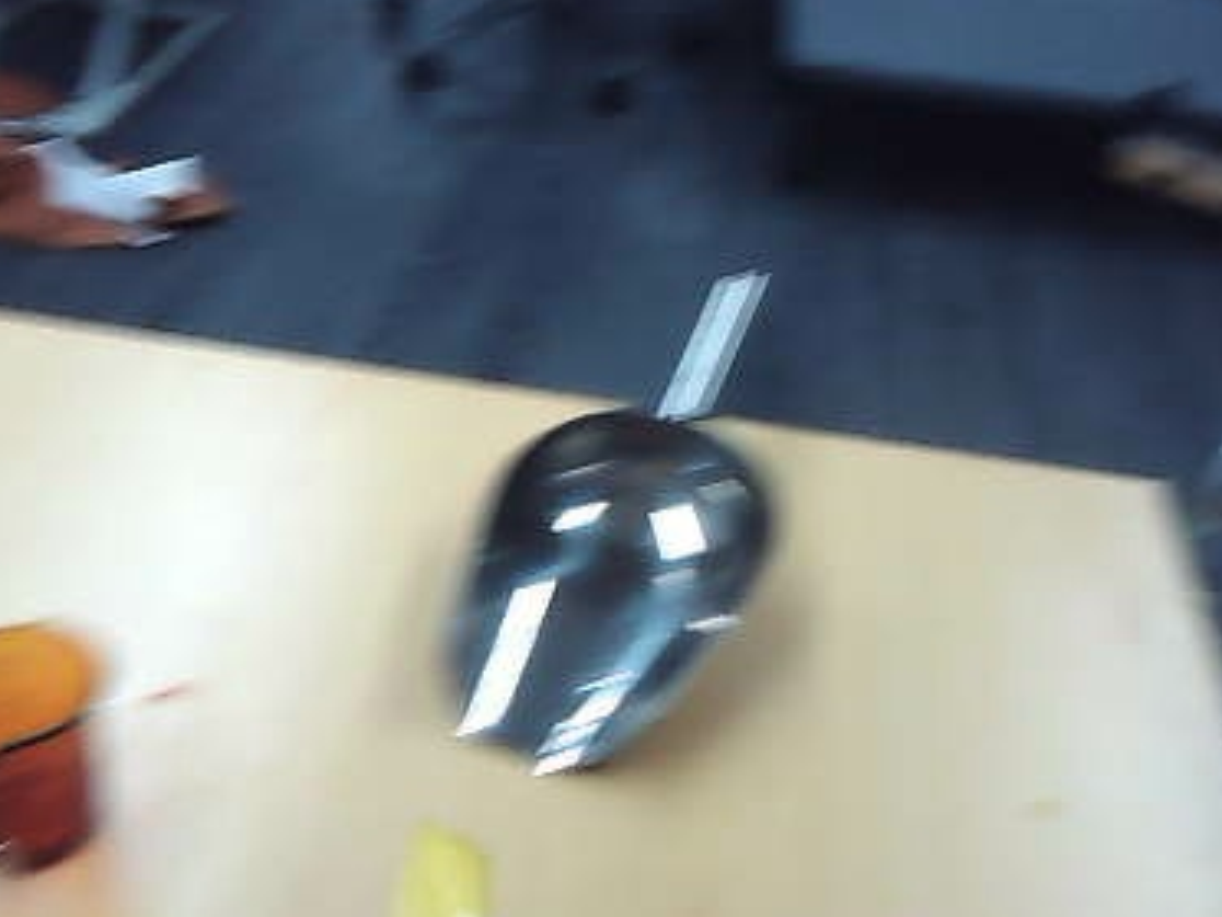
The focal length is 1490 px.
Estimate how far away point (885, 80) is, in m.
2.798
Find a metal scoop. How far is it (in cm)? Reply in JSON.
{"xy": [632, 524], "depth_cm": 65.2}
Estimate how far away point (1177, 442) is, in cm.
226.2
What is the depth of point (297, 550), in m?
0.654
